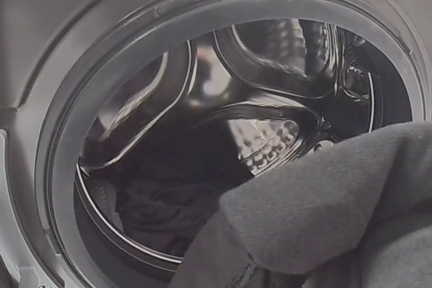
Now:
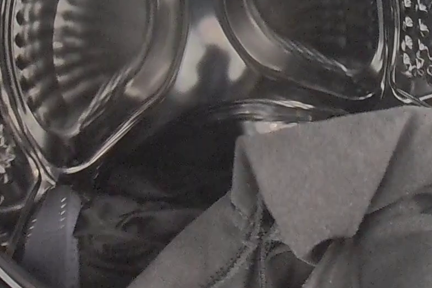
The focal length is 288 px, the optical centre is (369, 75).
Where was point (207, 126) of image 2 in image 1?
[204, 125]
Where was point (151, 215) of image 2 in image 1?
[173, 190]
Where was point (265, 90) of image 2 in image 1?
[246, 96]
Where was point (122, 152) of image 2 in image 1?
[143, 149]
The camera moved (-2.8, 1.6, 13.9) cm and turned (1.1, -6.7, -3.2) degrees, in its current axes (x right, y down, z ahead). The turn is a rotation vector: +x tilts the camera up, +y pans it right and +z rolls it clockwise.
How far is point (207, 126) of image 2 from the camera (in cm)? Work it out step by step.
Same point in image 1: (204, 125)
Lens distortion: too large to triangulate
Depth ≈ 30.0 cm
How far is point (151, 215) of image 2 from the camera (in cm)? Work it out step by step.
Same point in image 1: (173, 190)
Lens distortion: too large to triangulate
Depth ≈ 22.1 cm
